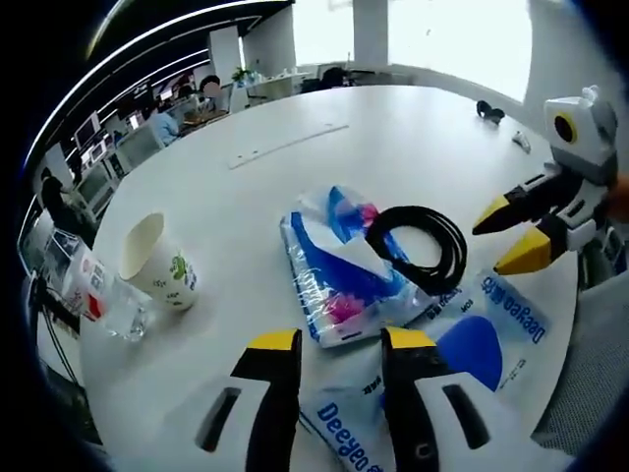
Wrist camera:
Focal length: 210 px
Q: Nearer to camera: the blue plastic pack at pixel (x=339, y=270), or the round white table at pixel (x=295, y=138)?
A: blue plastic pack
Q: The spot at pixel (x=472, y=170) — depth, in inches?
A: 12.2
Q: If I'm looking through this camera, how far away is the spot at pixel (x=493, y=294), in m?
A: 0.153
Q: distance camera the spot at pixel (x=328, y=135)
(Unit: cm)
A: 40.7
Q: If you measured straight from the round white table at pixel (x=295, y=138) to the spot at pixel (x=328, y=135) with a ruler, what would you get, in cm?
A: 7.3
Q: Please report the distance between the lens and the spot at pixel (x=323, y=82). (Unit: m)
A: 1.891
